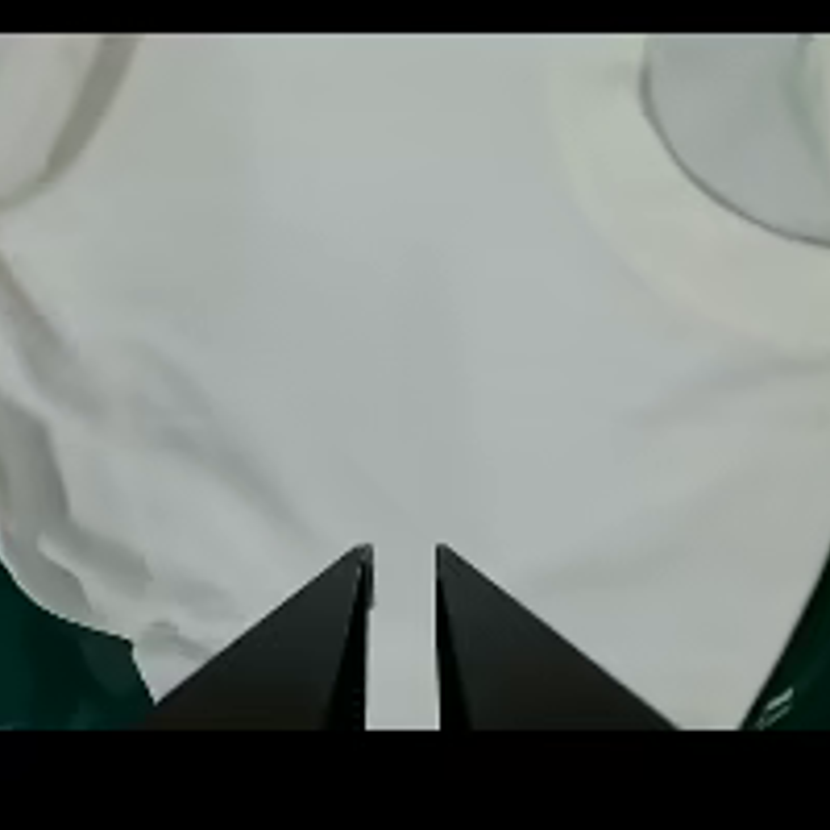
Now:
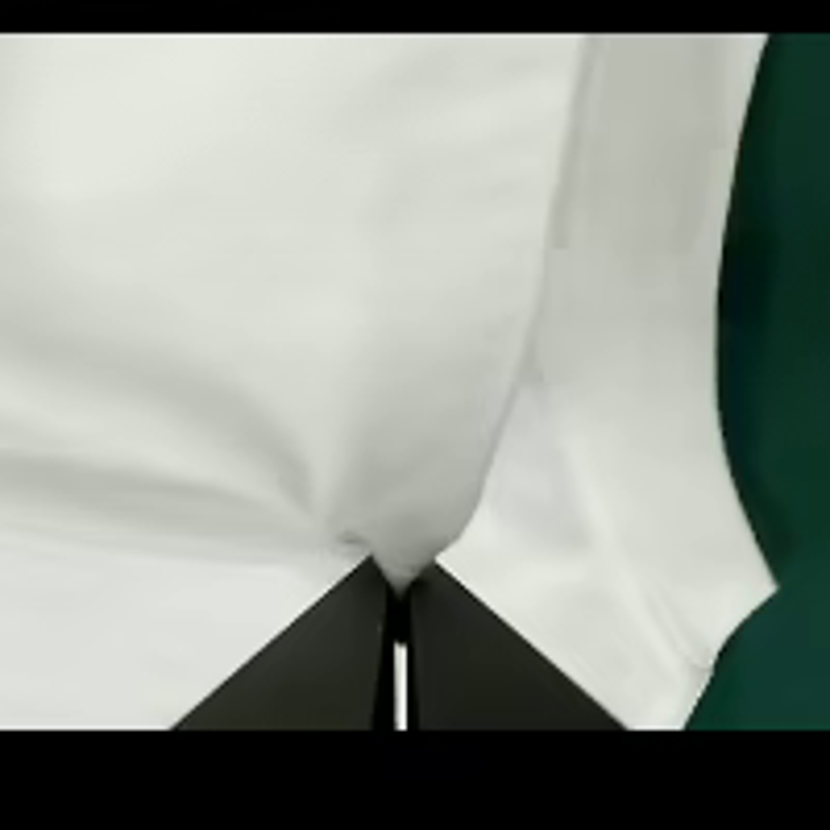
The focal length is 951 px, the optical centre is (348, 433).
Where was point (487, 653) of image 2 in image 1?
on the gripper
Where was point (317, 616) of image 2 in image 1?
on the gripper
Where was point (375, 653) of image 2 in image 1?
on the gripper
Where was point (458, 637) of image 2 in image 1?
on the gripper
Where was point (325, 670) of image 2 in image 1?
on the gripper
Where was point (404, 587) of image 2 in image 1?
on the gripper
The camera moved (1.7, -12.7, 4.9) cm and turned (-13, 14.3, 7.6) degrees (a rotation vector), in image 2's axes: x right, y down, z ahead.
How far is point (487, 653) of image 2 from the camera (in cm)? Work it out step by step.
In image 1: it moves with the camera, so can't triangulate
Estimated depth ≈ 12.0 cm
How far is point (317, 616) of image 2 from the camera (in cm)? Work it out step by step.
In image 1: it moves with the camera, so can't triangulate
Estimated depth ≈ 13.4 cm
